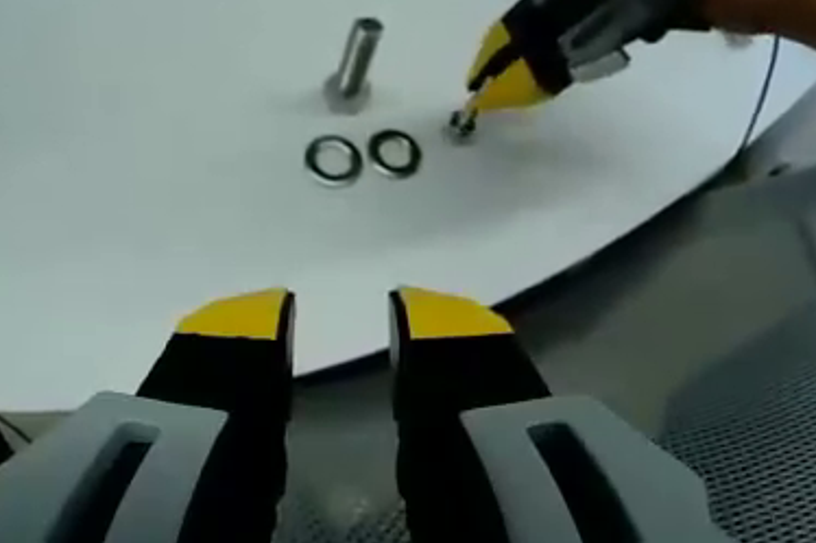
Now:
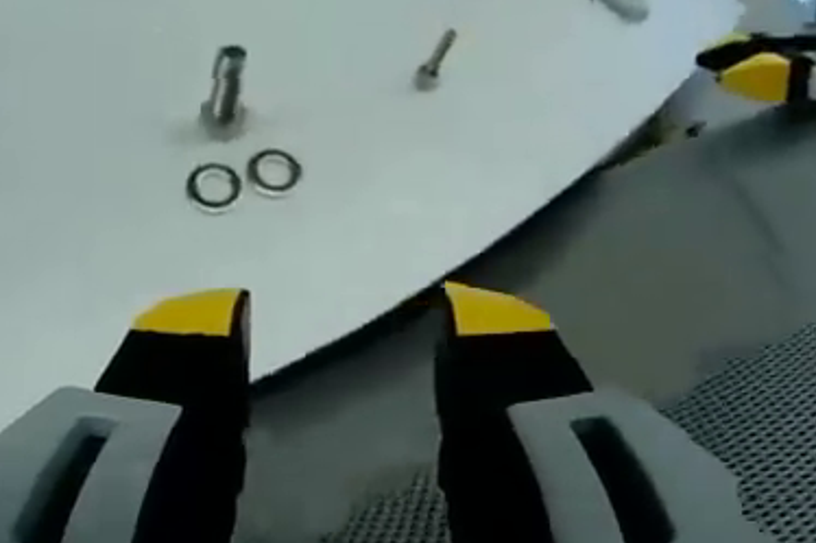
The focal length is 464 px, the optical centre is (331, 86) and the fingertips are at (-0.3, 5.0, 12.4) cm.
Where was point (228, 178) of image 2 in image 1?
[349, 152]
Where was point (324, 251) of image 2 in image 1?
[437, 240]
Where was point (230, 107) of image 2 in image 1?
[357, 82]
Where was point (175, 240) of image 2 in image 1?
[288, 212]
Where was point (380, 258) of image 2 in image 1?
[491, 254]
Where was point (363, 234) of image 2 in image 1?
[477, 227]
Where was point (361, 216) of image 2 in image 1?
[477, 209]
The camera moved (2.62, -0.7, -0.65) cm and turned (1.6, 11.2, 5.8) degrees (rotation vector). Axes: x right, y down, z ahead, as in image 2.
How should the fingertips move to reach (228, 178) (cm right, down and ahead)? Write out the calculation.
Match in image 1: (349, 152)
Lens distortion: too large to triangulate
Depth by eye ≈ 29.2 cm
Right of the camera ≈ -6.7 cm
Down from the camera ≈ 6.0 cm
Offset = (right, down, depth) - fingertips = (-6.7, 6.0, 29.2) - (-0.3, 5.0, 12.4) = (-6.4, 1.0, 16.8) cm
Would closing now pinch that exact spot? no
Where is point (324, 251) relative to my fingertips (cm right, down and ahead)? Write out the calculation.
Match in image 1: (437, 240)
Lens distortion: too large to triangulate
Depth by eye ≈ 27.4 cm
Right of the camera ≈ -0.5 cm
Down from the camera ≈ 10.3 cm
Offset = (right, down, depth) - fingertips = (-0.5, 10.3, 27.4) - (-0.3, 5.0, 12.4) = (-0.2, 5.3, 15.0) cm
Would closing now pinch that exact spot? no
